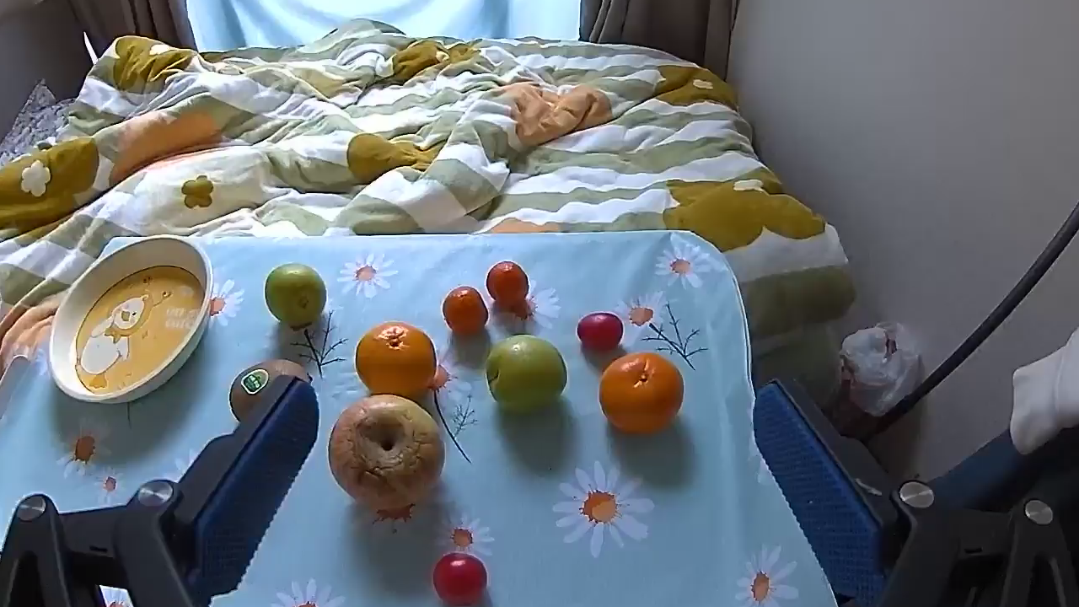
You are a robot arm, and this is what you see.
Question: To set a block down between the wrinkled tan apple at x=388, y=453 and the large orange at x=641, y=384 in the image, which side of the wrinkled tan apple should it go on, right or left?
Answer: right

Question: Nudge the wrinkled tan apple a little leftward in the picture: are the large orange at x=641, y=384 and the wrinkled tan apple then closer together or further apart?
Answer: further apart

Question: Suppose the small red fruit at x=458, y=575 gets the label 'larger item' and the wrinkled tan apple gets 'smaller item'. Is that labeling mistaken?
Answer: yes

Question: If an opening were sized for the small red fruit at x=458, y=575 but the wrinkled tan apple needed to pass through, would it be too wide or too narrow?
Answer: too narrow

